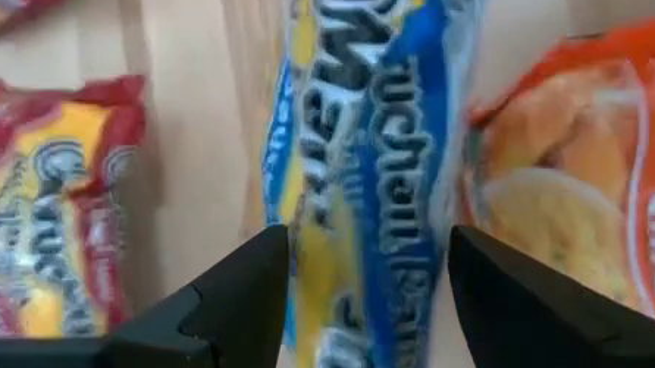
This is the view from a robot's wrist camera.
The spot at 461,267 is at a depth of 95 millimetres.
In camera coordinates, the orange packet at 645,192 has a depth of 122 millimetres.
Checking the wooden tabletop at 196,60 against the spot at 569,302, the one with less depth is the spot at 569,302.
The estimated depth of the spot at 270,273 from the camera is 84 millimetres.
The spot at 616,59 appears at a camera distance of 134 millimetres.
